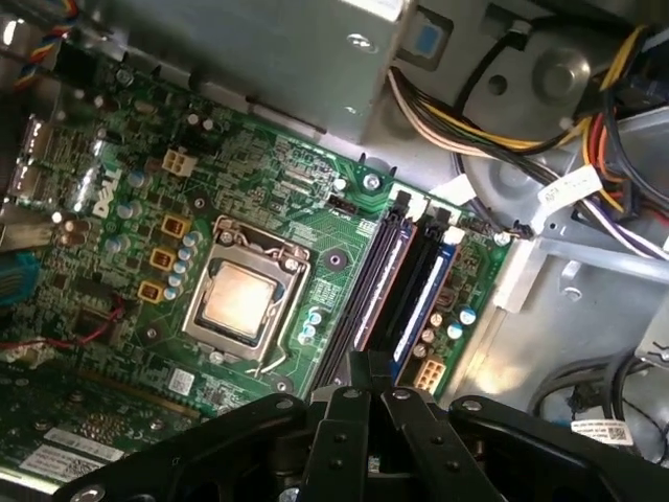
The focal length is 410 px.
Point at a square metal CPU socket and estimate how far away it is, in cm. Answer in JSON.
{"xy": [254, 276], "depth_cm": 21.0}
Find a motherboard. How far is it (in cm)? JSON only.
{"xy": [224, 255], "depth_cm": 21.0}
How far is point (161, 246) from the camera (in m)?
0.212
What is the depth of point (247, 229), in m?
0.210
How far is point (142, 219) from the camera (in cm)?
21.2
